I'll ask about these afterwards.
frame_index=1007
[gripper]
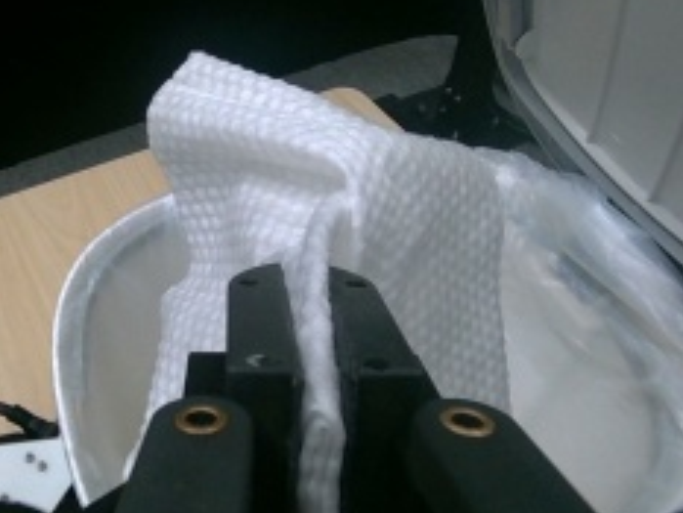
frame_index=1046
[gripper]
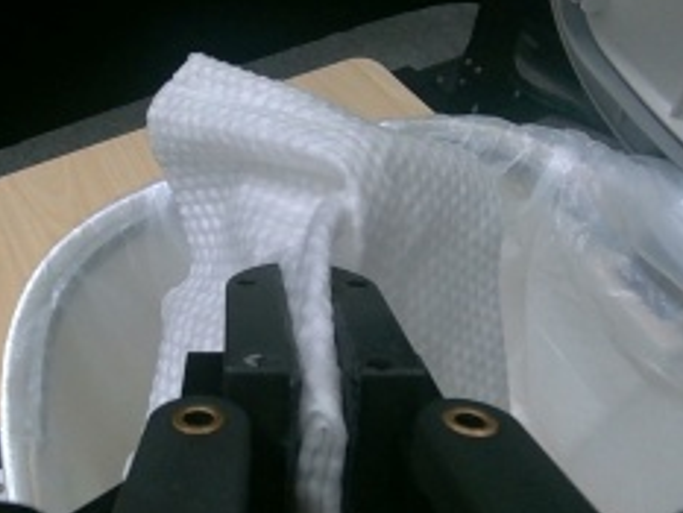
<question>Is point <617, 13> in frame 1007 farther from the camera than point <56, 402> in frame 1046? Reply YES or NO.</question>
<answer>YES.</answer>
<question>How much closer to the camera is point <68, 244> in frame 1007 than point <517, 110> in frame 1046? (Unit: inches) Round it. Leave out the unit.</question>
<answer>47</answer>
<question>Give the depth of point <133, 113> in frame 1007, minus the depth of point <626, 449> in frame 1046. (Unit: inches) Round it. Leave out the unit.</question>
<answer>46</answer>
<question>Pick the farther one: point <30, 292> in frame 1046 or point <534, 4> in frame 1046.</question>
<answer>point <534, 4> in frame 1046</answer>
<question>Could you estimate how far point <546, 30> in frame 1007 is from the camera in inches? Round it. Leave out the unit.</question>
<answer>10</answer>
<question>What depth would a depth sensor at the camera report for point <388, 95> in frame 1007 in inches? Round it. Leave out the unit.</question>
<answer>74</answer>
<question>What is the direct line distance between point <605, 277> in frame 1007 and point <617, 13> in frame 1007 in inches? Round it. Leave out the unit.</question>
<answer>3</answer>
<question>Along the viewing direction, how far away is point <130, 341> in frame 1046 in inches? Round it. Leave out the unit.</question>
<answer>9</answer>
